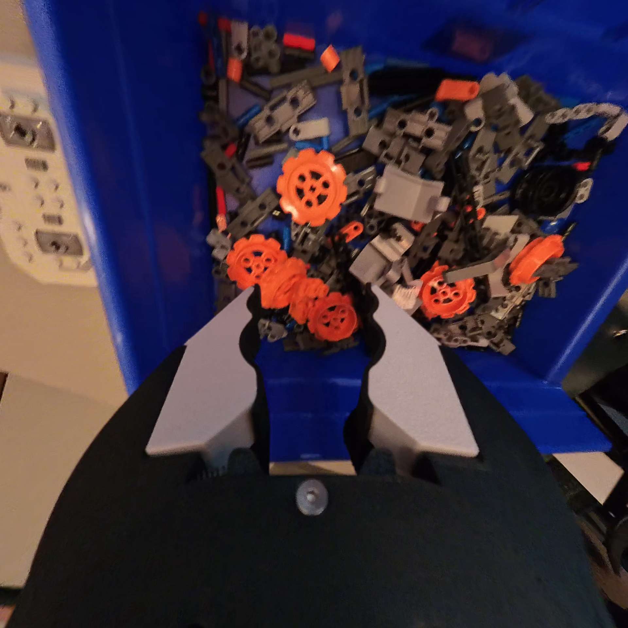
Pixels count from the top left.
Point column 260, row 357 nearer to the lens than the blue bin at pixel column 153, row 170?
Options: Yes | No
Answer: No
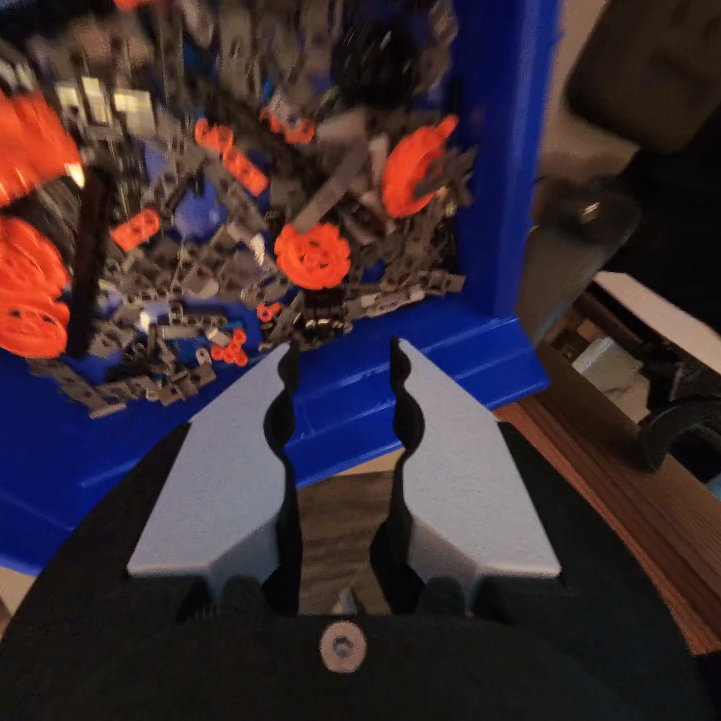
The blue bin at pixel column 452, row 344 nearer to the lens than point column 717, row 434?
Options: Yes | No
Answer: Yes
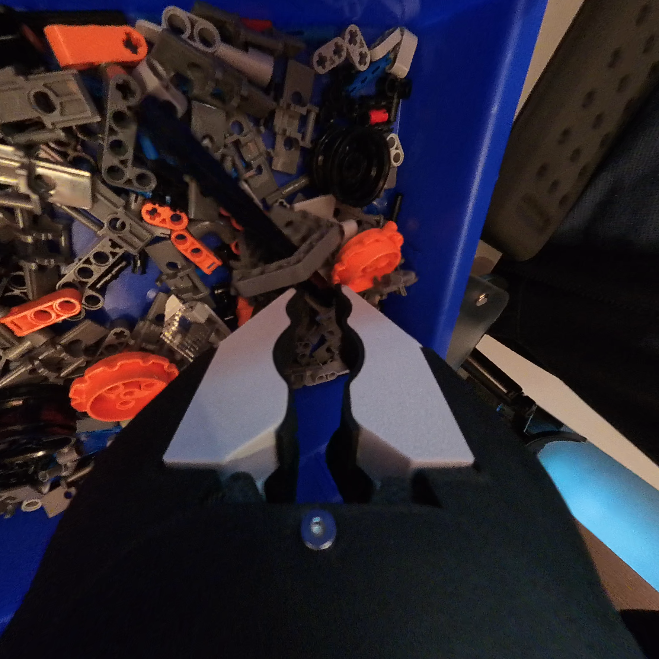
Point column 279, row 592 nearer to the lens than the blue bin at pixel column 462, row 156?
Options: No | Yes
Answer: Yes
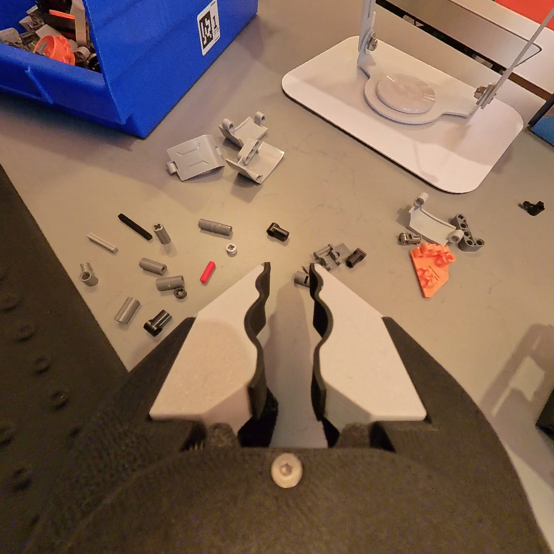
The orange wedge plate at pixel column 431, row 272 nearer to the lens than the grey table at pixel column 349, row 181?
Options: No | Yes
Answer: Yes
